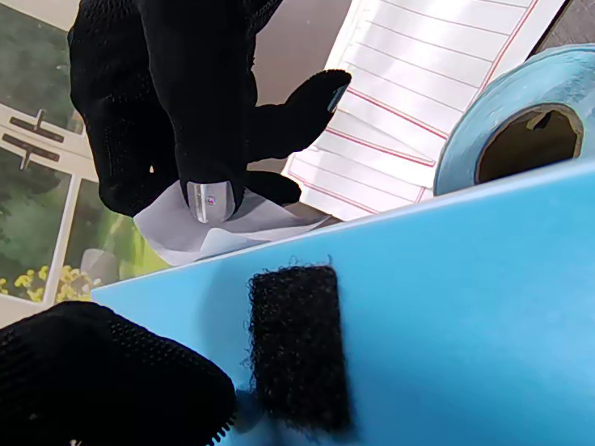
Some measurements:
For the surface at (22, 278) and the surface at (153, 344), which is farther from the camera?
The surface at (22, 278).

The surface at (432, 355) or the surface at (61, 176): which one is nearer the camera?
The surface at (432, 355).

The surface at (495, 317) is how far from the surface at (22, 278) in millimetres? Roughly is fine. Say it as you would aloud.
Five hundred nine millimetres.

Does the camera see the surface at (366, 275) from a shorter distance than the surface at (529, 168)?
Yep.

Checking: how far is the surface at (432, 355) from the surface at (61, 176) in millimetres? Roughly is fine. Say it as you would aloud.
Five hundred eighty-four millimetres.

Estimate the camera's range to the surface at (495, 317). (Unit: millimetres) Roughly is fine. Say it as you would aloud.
Fifty-eight millimetres.

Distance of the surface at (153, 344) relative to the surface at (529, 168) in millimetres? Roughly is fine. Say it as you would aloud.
One hundred seventy-nine millimetres.

